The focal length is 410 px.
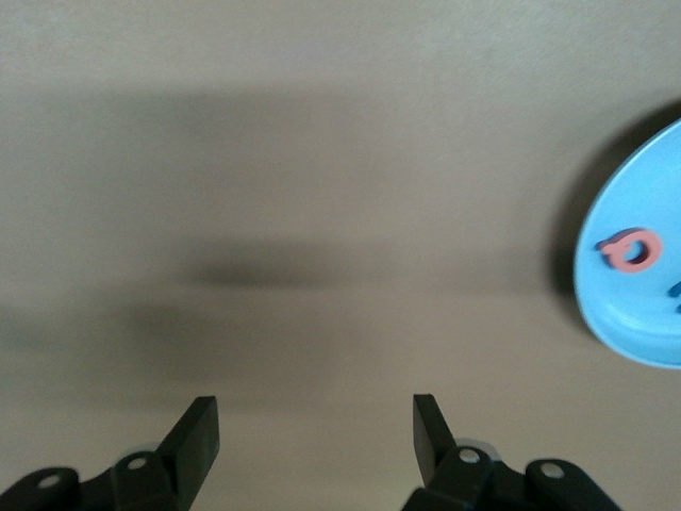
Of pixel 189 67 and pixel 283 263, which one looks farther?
pixel 283 263

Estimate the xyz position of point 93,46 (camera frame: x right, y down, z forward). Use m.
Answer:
(-0.153, -0.130, 0.250)

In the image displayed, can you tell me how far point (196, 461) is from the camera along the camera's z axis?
12.9 cm

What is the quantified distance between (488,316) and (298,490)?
26.3cm

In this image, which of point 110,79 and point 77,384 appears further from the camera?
point 77,384

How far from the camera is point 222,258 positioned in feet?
1.006

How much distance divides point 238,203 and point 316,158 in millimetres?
64

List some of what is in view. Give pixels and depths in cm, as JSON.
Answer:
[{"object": "blue plate", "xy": [638, 318], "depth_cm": 31.0}]

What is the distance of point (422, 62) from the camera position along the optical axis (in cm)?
24.8

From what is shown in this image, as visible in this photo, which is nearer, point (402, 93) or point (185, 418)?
point (185, 418)

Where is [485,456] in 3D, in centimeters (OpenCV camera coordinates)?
(3.8, 5.3, 10.9)

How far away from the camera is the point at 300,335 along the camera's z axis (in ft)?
1.094

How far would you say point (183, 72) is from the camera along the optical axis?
0.836 feet

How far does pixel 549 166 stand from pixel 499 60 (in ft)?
0.251

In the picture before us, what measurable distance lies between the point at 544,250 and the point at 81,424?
43.2cm

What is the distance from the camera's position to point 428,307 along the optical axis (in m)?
0.319

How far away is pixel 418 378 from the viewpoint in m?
0.348

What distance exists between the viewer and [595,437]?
37.0 cm
